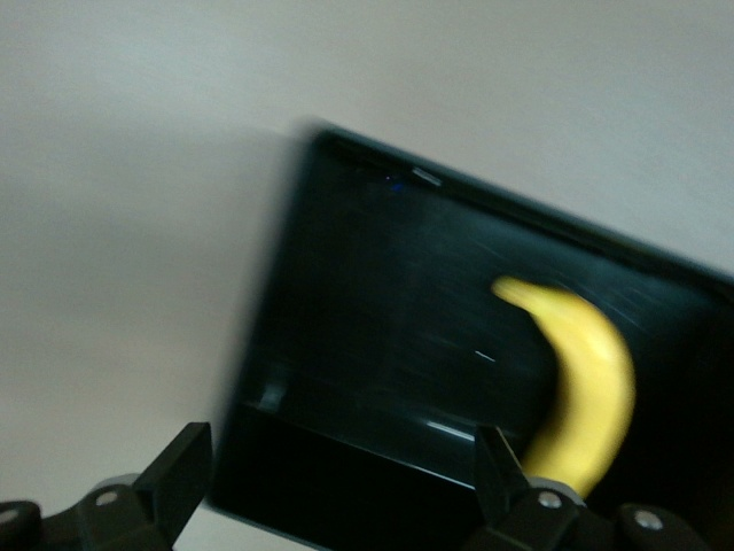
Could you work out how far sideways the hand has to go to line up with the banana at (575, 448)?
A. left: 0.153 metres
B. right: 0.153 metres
B

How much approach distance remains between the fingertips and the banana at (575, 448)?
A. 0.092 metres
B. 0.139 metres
B

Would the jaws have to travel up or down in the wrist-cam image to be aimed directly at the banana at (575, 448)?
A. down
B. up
A

